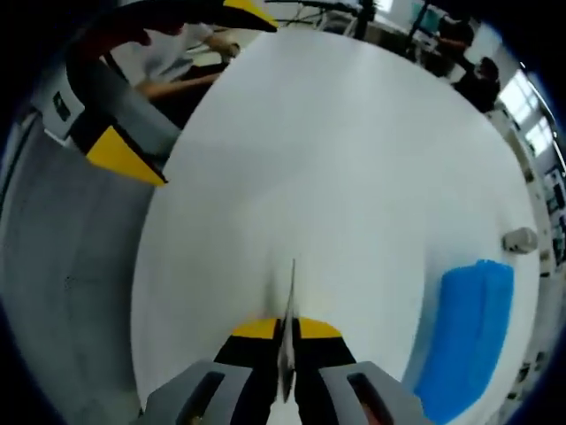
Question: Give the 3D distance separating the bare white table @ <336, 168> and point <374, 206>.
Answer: ~4.6 cm

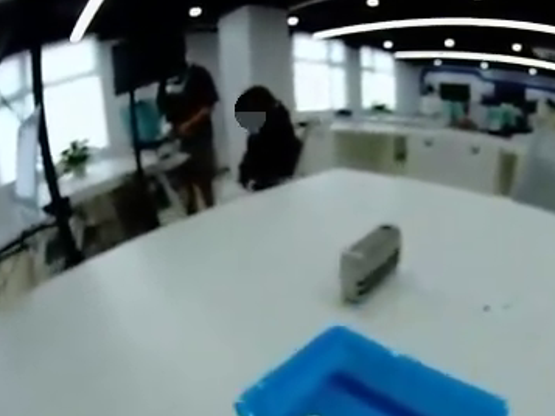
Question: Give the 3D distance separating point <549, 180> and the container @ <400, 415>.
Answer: ~135.2 cm

